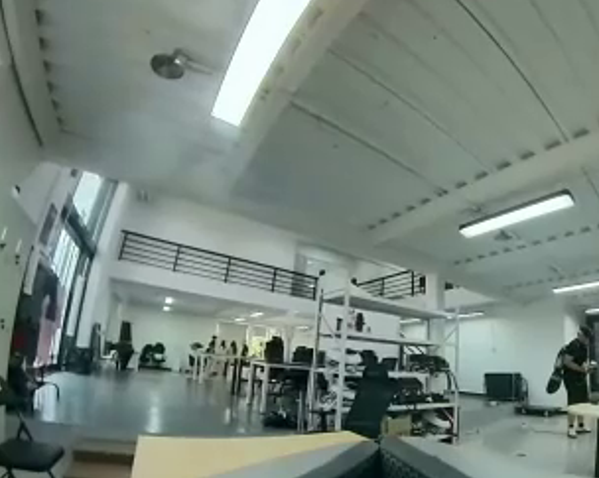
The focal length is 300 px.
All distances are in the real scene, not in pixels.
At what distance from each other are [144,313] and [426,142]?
572.0cm

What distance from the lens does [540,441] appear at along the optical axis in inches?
101.60

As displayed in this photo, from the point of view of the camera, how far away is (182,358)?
5.626 meters

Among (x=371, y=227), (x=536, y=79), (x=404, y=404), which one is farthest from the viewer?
(x=371, y=227)

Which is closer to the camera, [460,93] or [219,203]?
[460,93]

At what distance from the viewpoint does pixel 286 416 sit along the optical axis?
9.987ft

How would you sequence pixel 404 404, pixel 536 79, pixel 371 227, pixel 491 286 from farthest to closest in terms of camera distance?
pixel 491 286, pixel 371 227, pixel 404 404, pixel 536 79

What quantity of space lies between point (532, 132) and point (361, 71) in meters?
1.363

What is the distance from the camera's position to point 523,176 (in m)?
2.110

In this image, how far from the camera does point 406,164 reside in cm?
257.0

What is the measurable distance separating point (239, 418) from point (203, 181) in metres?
2.683

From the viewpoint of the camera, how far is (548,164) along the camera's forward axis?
6.261 feet

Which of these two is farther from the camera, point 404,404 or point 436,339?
point 436,339

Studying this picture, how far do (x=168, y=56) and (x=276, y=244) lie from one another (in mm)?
4343

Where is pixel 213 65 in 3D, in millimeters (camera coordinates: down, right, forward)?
(-1157, -598, 1965)

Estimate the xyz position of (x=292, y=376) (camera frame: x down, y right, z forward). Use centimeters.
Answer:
(244.2, -19.8, 502.1)

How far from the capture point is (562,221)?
2700mm

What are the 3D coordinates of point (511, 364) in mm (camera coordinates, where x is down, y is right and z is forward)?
(2463, 4226, 4642)

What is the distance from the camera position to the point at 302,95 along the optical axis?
6.929ft

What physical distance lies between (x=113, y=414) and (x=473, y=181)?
437.5 centimetres

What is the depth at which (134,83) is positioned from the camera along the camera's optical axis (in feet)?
7.084

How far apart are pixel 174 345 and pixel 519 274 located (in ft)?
22.079

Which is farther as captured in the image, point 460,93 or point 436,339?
point 436,339
